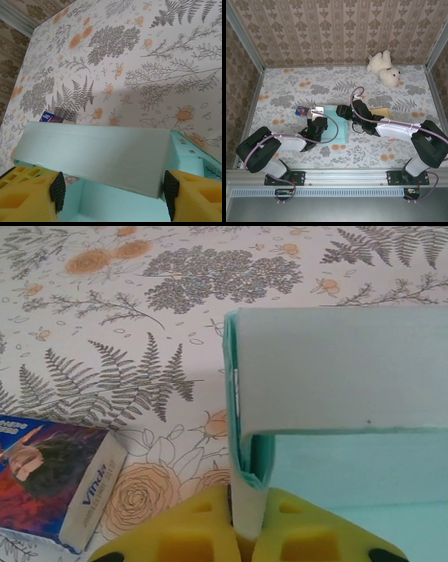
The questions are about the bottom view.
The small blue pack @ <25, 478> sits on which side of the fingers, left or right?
My answer: left.
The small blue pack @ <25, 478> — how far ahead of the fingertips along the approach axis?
It's 57mm.
